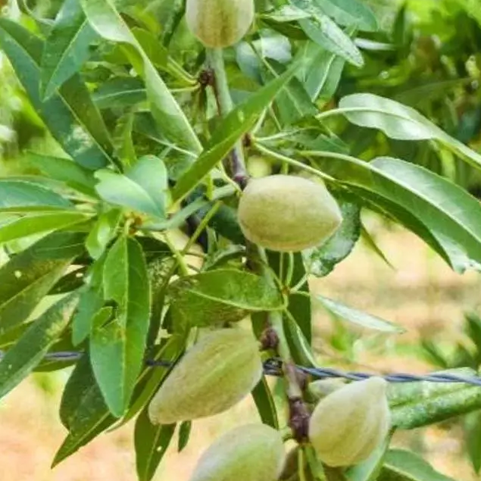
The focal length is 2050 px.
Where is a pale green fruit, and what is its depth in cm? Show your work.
Location: (210, 376)
Edge pixels: (153, 421), (255, 338)
Span in the image = √((255 − 153)² + (421 − 338)²) = 132 px
Actual span ≈ 3.9 cm
Distance = focal length × actual span ÷ span in the image = 2050 × 3.9 ÷ 132 = 60.6 cm
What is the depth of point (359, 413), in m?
0.596
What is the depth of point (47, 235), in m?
0.640
